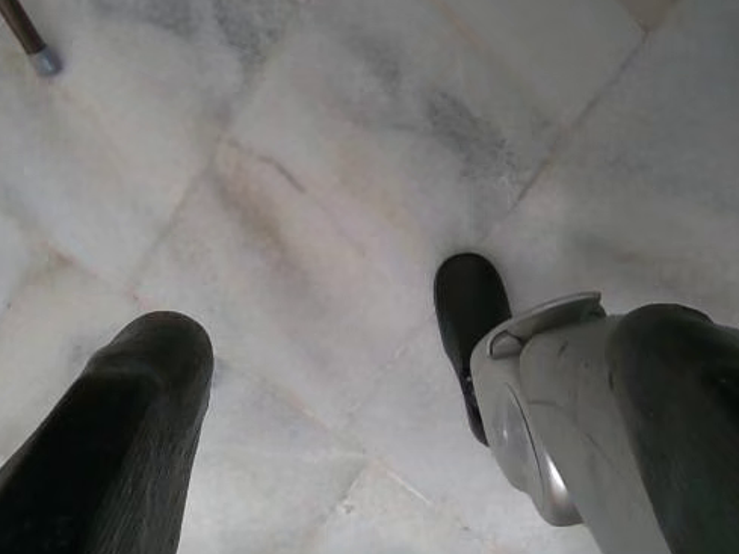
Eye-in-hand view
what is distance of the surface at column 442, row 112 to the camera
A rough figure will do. ~565 mm
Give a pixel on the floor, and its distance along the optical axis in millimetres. column 331, row 174, 580 mm
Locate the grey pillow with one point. I can't spot any grey pillow.
